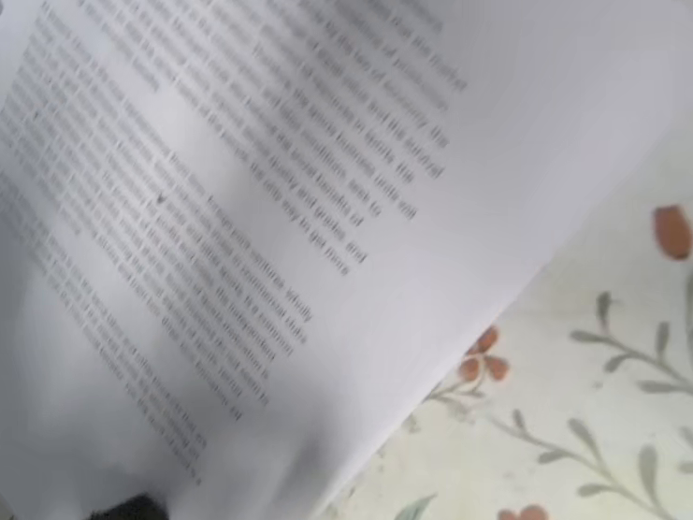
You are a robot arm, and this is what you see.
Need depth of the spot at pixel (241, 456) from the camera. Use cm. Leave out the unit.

21.1

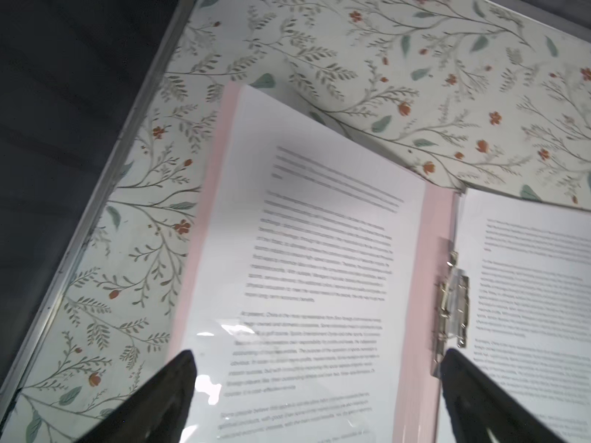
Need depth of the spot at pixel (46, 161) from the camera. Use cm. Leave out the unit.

27.7

